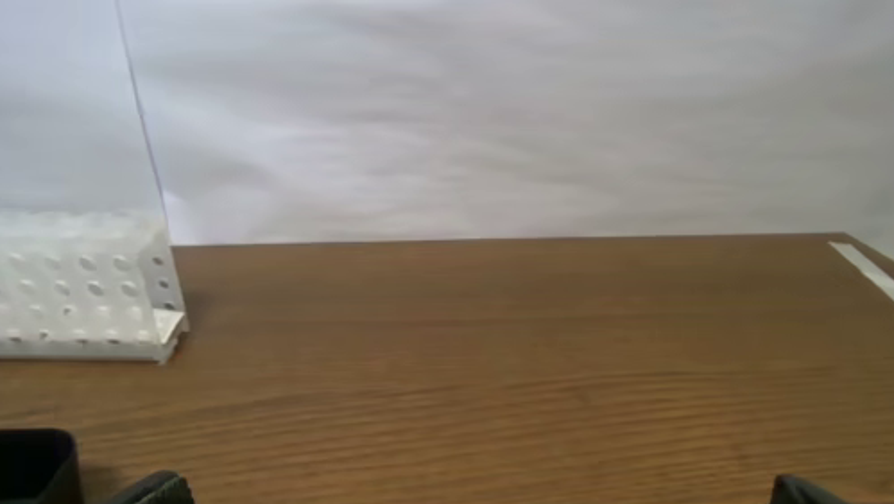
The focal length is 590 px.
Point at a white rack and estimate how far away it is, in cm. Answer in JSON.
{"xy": [36, 286], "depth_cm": 40.6}
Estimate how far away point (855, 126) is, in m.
0.638
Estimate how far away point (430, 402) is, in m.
0.399
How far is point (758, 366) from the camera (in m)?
0.453
